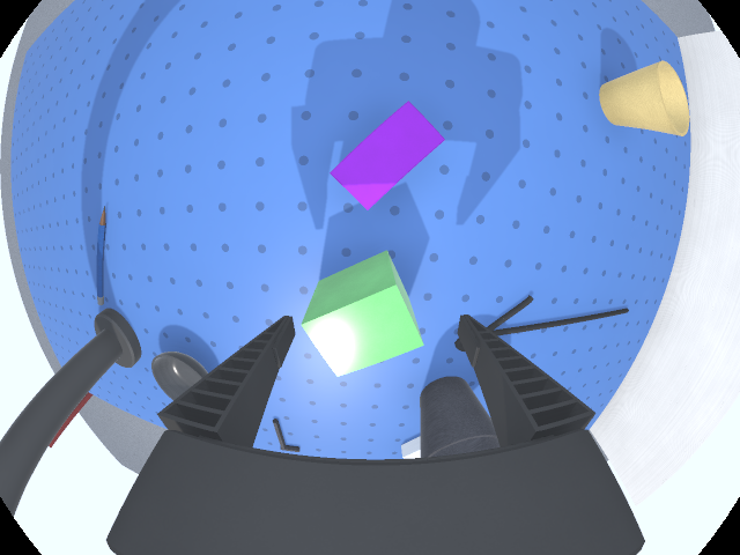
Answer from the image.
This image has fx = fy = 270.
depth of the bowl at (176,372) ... 0.270 meters
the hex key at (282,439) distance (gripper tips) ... 0.277 meters
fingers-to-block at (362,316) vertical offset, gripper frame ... 0.007 meters up
